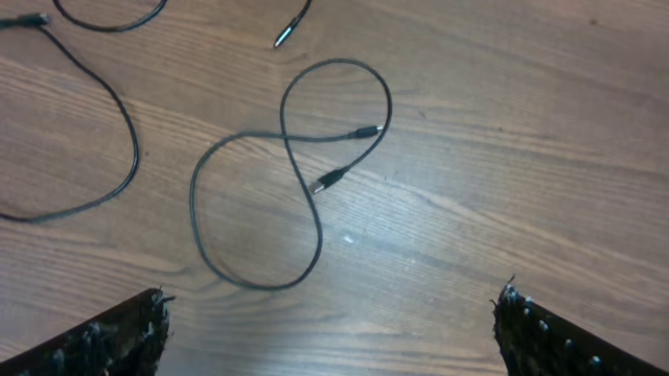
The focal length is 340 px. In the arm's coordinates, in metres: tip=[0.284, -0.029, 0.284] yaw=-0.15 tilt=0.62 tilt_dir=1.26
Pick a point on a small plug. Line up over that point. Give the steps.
Small plug: at (332, 177)
Going straight down, the gripper lands at: (303, 258)
Gap right in the picture ≈ 0.031 m
Gap up in the picture ≈ 0.093 m
Picture right, in the arm's axes = (cos(yaw), sin(yaw)) = (cos(-0.15), sin(-0.15)) = (0.989, -0.149)
Picture up, in the arm's axes = (-sin(yaw), cos(yaw)) = (0.149, 0.989)
Move = gap right · picture right + gap up · picture up = 0.031 · (0.989, -0.149) + 0.093 · (0.149, 0.989) = (0.045, 0.087) m
New position = tip + move = (0.284, -0.029) + (0.045, 0.087) = (0.329, 0.058) m
Length of the move = √(0.045² + 0.087²) = 0.098 m
Already lined up (within 0.02 m)? 0.098 ≥ 0.02, so no
